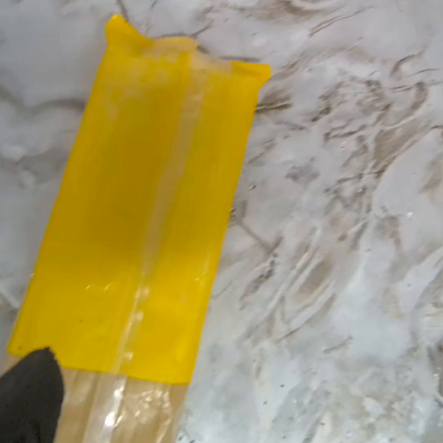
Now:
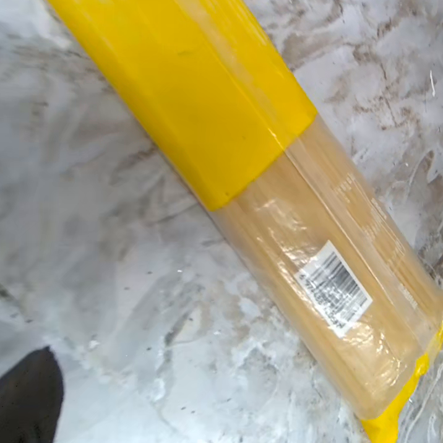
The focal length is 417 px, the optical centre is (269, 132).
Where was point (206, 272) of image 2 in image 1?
[330, 378]
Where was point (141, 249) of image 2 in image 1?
[273, 365]
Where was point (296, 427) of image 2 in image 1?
out of view
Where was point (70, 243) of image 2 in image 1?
[215, 369]
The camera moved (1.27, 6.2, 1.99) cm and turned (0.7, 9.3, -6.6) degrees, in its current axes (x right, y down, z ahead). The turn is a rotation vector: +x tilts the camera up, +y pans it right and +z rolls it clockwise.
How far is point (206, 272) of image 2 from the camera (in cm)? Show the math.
In image 1: (330, 378)
Lens distortion: small, but non-square pixels can throw off triangulation
Estimated depth ≈ 20.0 cm
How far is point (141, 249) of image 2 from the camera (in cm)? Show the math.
In image 1: (273, 365)
Lens distortion: small, but non-square pixels can throw off triangulation
Estimated depth ≈ 18.9 cm
